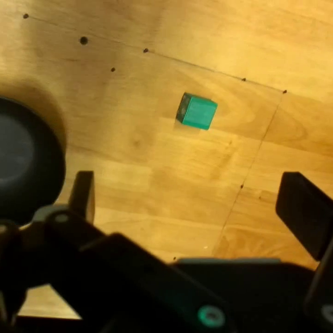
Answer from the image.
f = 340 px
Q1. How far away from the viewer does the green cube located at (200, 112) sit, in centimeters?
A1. 43.8cm

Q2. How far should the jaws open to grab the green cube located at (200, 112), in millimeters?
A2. 47mm

